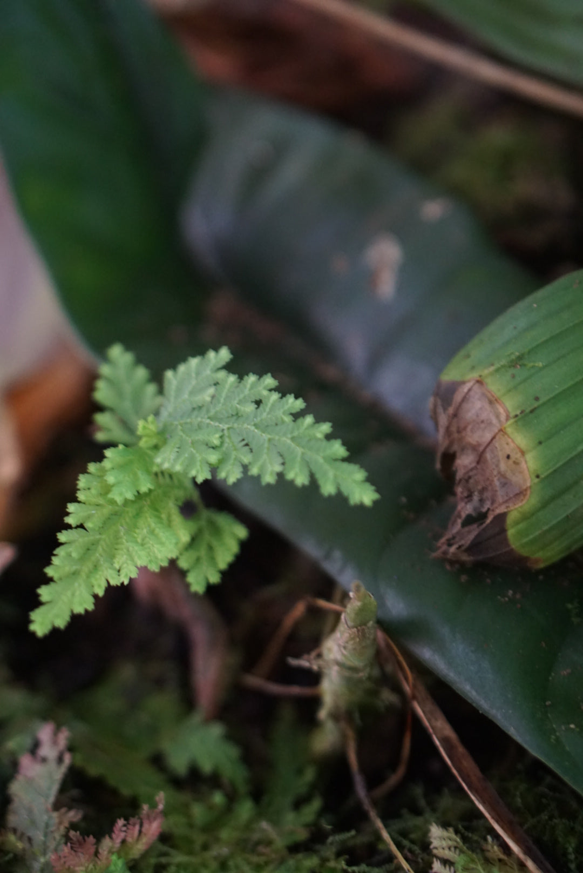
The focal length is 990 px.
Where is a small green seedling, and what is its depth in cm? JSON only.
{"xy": [172, 475], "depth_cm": 18.0}
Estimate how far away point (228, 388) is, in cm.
17.0
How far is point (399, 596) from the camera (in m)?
0.179
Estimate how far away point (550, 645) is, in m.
0.173
